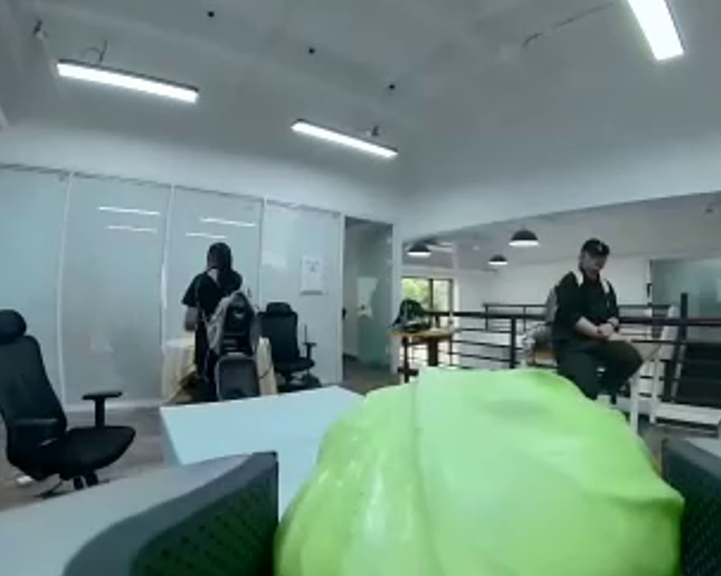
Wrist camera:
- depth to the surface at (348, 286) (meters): 5.722
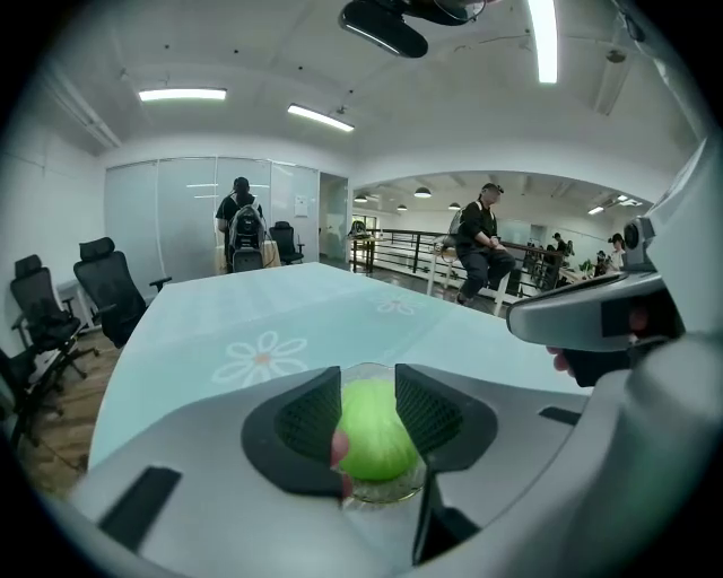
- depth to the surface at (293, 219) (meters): 3.108
